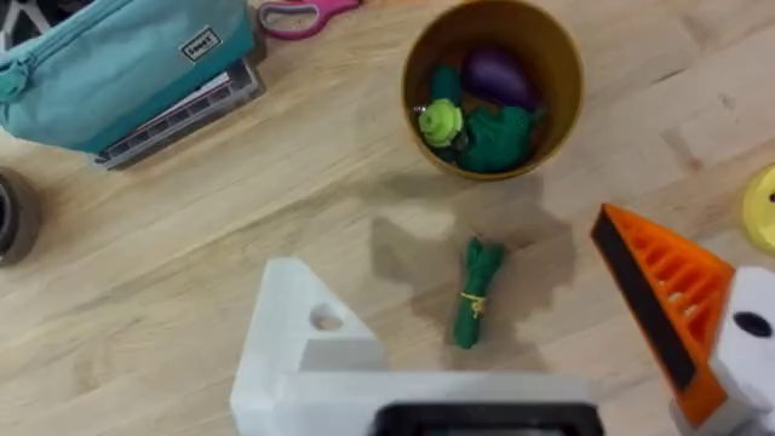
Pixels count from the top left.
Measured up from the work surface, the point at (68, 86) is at 12.1 centimeters.
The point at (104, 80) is 11.3 centimeters above the work surface.
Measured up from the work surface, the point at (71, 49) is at 13.7 centimeters.
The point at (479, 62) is 5.2 centimeters above the work surface.
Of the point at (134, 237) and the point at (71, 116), the point at (71, 116) is higher.
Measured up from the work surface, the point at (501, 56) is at 5.1 centimeters.
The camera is 44.5 centimeters above the work surface.
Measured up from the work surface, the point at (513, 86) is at 4.8 centimeters.
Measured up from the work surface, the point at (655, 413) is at 0.0 centimeters.
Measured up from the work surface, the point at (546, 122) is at 4.2 centimeters.
